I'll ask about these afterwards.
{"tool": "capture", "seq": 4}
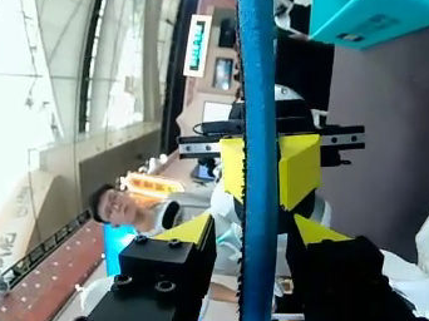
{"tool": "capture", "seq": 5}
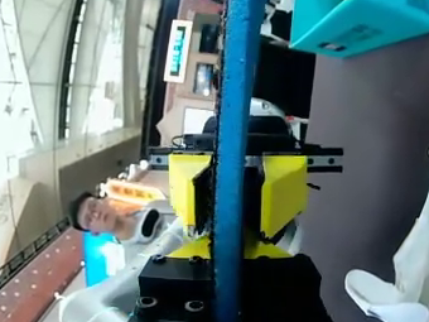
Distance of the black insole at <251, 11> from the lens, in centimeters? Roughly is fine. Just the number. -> 6
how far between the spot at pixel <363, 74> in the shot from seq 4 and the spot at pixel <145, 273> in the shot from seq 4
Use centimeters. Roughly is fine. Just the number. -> 64
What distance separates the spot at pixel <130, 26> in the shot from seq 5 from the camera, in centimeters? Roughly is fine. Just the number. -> 602
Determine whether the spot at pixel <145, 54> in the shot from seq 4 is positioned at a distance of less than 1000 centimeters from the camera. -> Yes
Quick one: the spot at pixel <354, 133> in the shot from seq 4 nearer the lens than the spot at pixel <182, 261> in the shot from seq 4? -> No
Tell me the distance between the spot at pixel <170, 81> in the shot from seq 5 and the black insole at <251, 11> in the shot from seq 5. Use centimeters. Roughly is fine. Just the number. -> 750
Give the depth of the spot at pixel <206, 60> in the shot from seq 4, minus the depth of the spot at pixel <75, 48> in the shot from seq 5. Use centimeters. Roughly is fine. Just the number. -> 158
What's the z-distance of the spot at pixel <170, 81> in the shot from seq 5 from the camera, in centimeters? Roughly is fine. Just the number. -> 713
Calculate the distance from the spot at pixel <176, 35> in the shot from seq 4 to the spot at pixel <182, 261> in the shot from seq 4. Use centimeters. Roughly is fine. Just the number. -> 764
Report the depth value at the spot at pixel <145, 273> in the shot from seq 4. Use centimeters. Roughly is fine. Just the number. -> 8
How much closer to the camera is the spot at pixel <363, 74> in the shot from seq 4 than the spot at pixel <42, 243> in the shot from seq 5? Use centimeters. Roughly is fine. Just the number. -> 419
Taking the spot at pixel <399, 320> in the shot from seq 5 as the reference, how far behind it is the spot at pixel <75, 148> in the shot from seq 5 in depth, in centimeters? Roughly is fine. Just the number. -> 576
